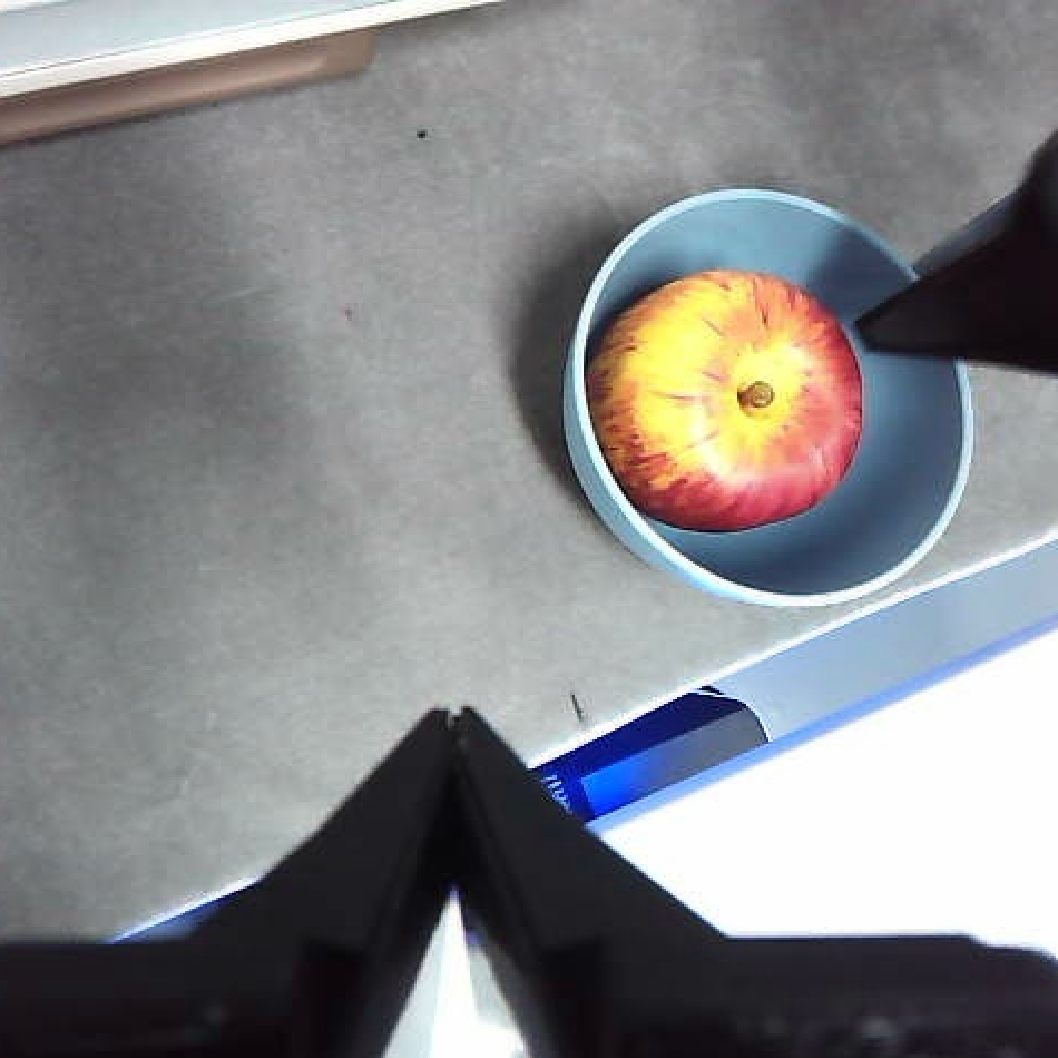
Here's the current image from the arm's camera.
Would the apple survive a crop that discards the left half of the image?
Yes.
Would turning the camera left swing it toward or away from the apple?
Away from.
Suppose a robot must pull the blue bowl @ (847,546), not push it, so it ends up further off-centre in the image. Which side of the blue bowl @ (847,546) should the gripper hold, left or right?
Right.
